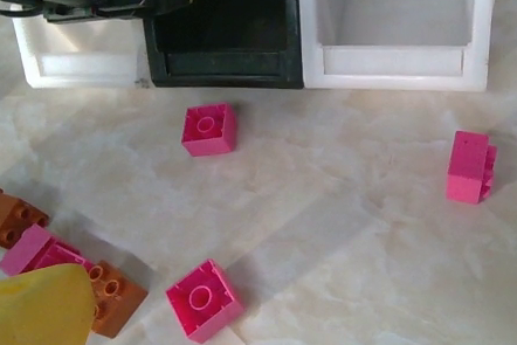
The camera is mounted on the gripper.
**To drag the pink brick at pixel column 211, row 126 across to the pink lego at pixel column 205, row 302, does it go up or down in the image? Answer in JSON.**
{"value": "down"}

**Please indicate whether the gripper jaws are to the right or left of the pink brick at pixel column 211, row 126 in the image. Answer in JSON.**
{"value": "right"}

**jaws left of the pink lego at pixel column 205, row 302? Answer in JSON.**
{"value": false}

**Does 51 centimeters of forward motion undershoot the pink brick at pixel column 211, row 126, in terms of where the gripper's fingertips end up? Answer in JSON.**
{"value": false}

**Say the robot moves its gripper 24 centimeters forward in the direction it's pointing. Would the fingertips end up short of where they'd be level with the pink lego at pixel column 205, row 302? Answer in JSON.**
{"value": false}

